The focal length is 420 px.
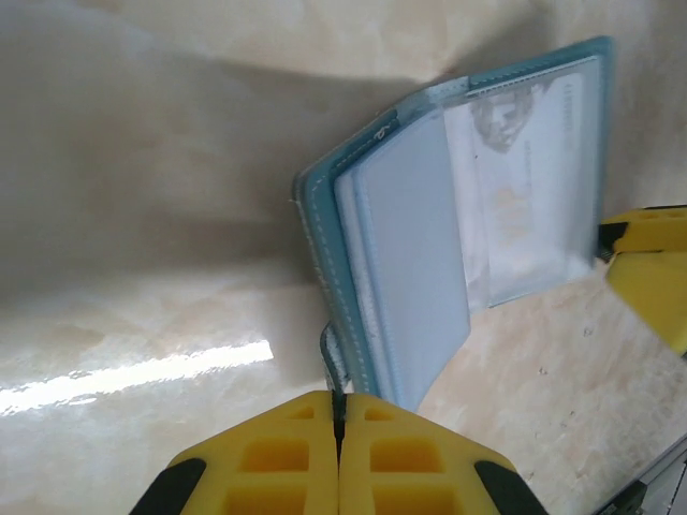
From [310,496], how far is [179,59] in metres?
0.10

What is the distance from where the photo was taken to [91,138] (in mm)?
96

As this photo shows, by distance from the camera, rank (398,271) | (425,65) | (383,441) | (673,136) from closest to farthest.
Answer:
(383,441) < (398,271) < (425,65) < (673,136)

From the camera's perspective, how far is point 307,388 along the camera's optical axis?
156 mm

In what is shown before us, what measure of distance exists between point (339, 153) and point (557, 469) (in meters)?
0.34

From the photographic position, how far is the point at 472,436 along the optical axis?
0.24 meters

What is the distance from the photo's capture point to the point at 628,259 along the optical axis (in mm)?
174

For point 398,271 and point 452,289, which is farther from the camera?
point 452,289

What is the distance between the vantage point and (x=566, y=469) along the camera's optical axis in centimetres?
33.9

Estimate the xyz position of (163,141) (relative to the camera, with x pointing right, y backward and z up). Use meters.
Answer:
(-0.043, -0.105, 0.030)

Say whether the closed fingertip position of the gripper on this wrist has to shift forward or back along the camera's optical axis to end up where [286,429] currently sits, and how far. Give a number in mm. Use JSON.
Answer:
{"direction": "back", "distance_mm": 21}

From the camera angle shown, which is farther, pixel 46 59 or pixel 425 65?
pixel 425 65

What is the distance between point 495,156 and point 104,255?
0.438 feet

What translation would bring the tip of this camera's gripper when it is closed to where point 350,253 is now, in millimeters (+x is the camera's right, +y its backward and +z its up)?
(3, -15, 36)

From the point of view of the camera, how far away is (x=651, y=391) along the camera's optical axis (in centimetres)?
41.7

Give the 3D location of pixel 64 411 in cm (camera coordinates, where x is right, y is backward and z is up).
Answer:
(-7.1, -10.9, -3.9)

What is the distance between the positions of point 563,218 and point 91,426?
0.19 meters

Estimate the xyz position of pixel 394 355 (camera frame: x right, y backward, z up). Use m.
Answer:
(0.017, -0.127, -0.028)

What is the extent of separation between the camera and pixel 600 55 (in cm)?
15.1

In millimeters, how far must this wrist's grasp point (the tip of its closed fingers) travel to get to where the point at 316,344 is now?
59

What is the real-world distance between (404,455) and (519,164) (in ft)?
0.42

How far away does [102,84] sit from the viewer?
95mm

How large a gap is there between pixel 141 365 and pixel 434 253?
0.317 ft

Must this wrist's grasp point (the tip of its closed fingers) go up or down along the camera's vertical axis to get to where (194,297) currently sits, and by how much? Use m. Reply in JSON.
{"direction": "up", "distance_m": 0.024}

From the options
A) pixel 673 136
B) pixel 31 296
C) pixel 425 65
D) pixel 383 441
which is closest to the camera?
pixel 383 441

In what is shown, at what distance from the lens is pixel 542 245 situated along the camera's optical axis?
18.4 cm
